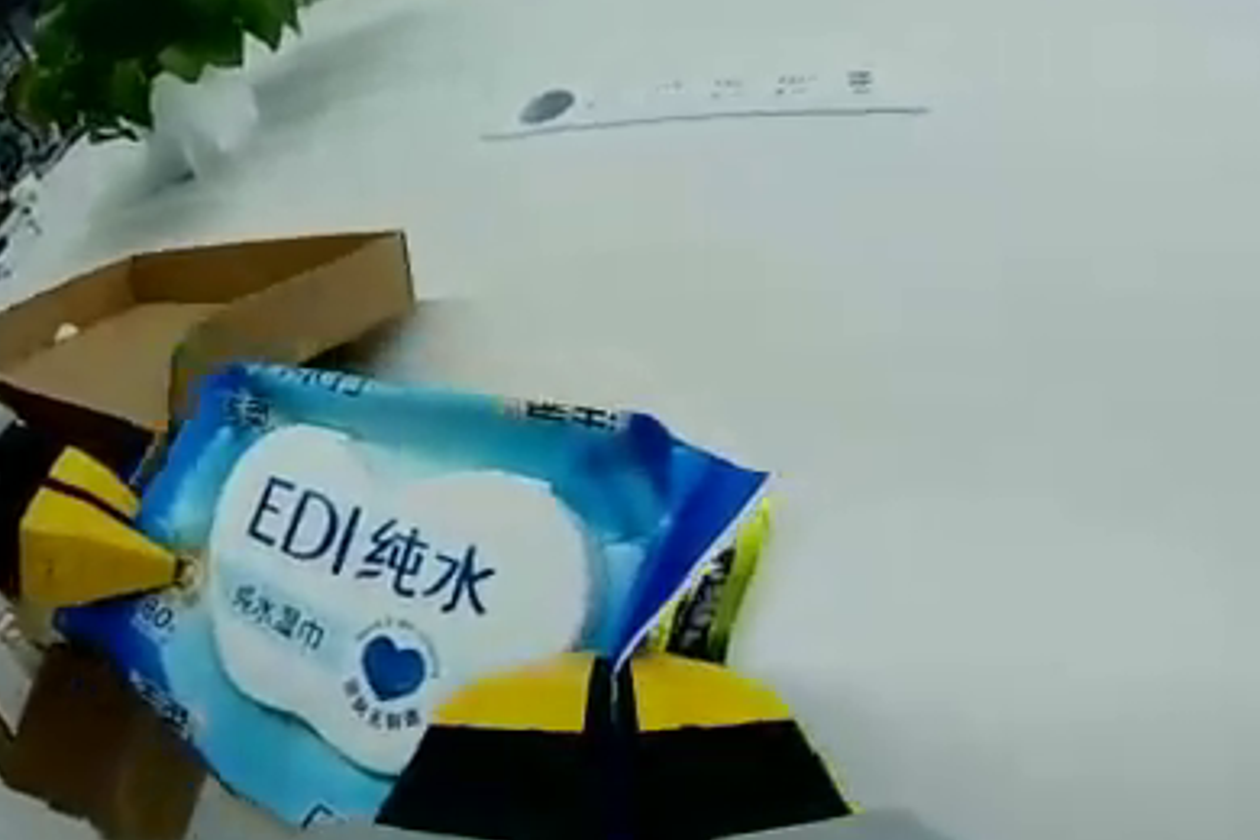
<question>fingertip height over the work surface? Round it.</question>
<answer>8 cm</answer>
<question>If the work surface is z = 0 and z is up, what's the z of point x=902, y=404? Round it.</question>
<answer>0 cm</answer>
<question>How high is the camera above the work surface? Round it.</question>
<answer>21 cm</answer>
